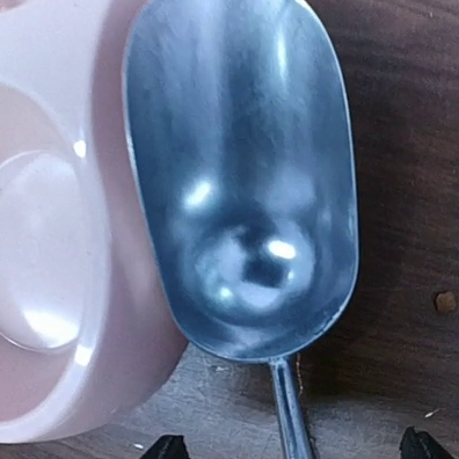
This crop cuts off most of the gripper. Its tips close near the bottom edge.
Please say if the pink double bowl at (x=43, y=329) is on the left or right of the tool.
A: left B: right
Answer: A
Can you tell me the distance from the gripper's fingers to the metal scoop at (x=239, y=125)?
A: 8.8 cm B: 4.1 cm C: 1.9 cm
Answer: A
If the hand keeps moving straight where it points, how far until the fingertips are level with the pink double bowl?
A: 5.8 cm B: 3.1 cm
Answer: A
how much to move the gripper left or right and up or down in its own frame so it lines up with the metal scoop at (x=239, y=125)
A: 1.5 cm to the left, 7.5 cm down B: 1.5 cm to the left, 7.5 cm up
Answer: B
